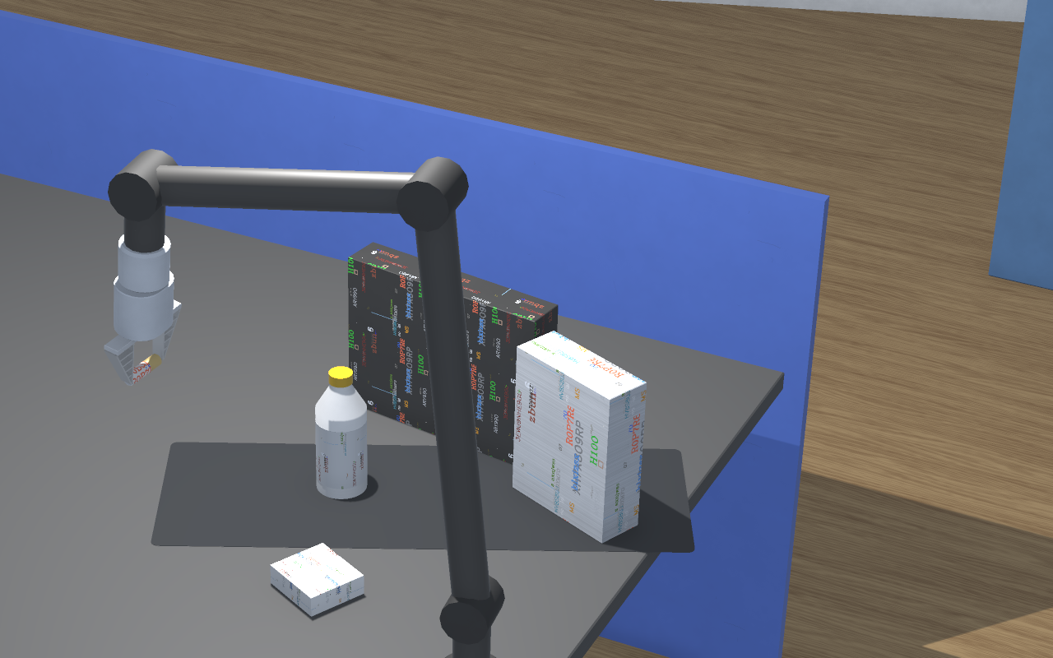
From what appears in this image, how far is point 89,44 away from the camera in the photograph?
3.641 m

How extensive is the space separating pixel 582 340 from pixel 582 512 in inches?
18.72

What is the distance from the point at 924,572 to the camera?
12.797 feet

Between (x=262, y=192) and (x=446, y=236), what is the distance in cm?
19.1

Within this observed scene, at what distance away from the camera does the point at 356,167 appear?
3524mm

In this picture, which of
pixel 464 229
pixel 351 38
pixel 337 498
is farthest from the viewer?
pixel 351 38

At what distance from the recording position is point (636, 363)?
3274 millimetres

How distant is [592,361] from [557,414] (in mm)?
78

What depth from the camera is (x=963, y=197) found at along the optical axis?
513.3cm

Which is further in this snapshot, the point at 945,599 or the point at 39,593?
the point at 945,599

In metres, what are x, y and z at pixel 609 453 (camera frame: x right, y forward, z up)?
(0.100, 2.829, -0.149)

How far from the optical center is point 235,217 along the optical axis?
3.667 meters

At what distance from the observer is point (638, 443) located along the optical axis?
112.65 inches

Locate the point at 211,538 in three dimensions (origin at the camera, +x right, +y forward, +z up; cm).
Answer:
(-38.2, 287.4, -25.4)

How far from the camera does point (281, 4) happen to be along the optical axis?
5.984 m

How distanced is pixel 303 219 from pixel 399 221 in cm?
17.0

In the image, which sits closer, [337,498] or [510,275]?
[337,498]

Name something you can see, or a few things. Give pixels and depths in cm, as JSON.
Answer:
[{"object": "battery", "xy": [146, 368], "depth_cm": 255.7}]
